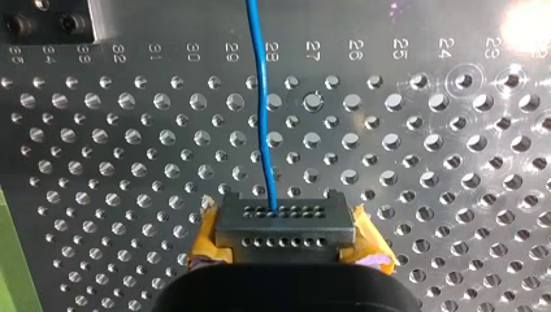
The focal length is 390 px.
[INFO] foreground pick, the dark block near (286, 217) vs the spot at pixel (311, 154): the dark block near (286, 217)
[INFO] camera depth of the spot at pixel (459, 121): 19 cm
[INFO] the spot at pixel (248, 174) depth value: 22 cm
